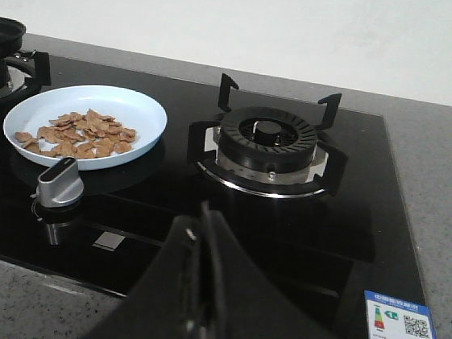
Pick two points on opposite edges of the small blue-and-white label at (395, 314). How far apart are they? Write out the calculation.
Physical span ≈ 4.9 cm
Opposite edges: (366, 314), (430, 314)
Span in the image = 430 − 366 = 64 px
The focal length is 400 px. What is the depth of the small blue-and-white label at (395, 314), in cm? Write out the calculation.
Distance = focal length × physical span / span in the image = 400 × 4.9 / 64 = 30.6 cm
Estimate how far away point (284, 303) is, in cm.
7.0
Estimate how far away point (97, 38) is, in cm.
78.7
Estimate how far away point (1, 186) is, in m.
0.38
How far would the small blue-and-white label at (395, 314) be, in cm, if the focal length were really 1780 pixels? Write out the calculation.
Distance = focal length × physical span / span in the image = 1780 × 4.9 / 64 = 136.3 cm
